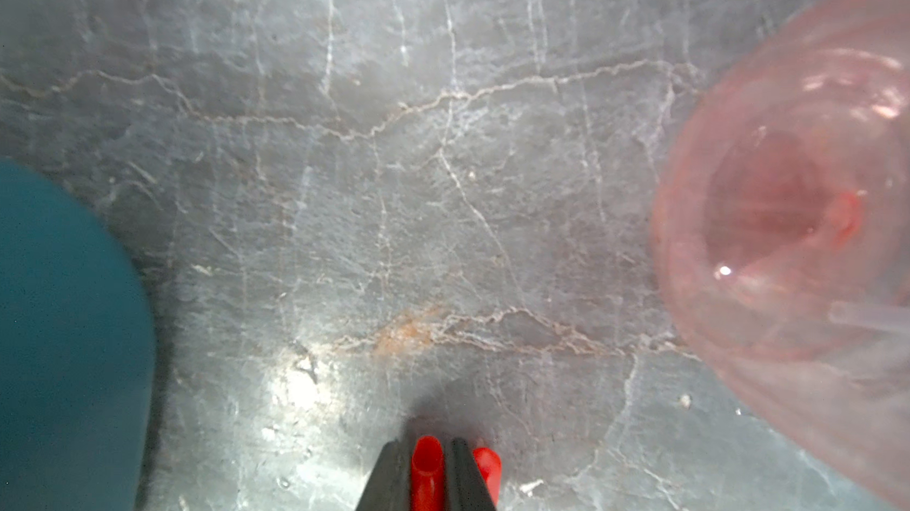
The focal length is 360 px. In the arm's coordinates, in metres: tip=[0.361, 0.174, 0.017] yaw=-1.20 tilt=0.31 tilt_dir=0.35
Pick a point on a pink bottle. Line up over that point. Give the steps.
Pink bottle: at (803, 208)
Where the gripper would land: (428, 469)
Offset right in the picture ≈ 0.087 m
Offset up in the picture ≈ 0.064 m
Picture right, in the arm's axes = (cos(yaw), sin(yaw)) = (cos(-1.20), sin(-1.20)) = (0.362, -0.932)
Picture up, in the arm's axes = (-sin(yaw), cos(yaw)) = (0.932, 0.362)
Move = offset right × picture right + offset up × picture up = 0.087 × (0.362, -0.932) + 0.064 × (0.932, 0.362) = (0.091, -0.058) m
Goal = tip + move = (0.361, 0.174) + (0.091, -0.058) = (0.452, 0.116) m
Length of the move = √(0.091² + (-0.058)²) = 0.108 m
Lined up already (within 0.02 m)? 0.108 ≥ 0.02, so no
